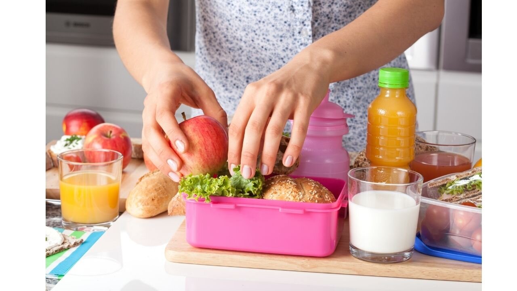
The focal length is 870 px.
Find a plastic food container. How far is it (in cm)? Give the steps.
Pixel: (268, 224)
Opposite edges: (186, 226), (343, 221)
Apparent size = sqrt((343 - 186)^2 + (226 - 221)^2) = 157 px
Actual size: about 17.5 cm
Depth = focal length * actual size / apparent size = 870 * 17.5 / 157 = 97.0 cm
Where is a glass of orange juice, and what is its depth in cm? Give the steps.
Pixel: (89, 188)
Opposite edges: (87, 230), (91, 149)
Apparent size = sqrt((91 - 87)^2 + (230 - 149)^2) = 81 px
Actual size: about 10.5 cm
Depth = focal length * actual size / apparent size = 870 * 10.5 / 81 = 112.8 cm
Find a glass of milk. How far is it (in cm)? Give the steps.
Pixel: (383, 212)
Opposite edges: (381, 262), (384, 167)
Apparent size = sqrt((384 - 381)^2 + (262 - 167)^2) = 95 px
Actual size: about 10.5 cm
Depth = focal length * actual size / apparent size = 870 * 10.5 / 95 = 96.2 cm
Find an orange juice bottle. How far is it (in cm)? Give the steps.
Pixel: (391, 121)
Opposite edges: (389, 166), (394, 68)
Apparent size = sqrt((394 - 389)^2 + (166 - 68)^2) = 98 px
Actual size: about 11.9 cm
Depth = focal length * actual size / apparent size = 870 * 11.9 / 98 = 105.6 cm
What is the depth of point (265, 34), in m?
1.396
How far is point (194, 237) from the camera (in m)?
0.985
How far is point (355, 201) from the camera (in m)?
0.961
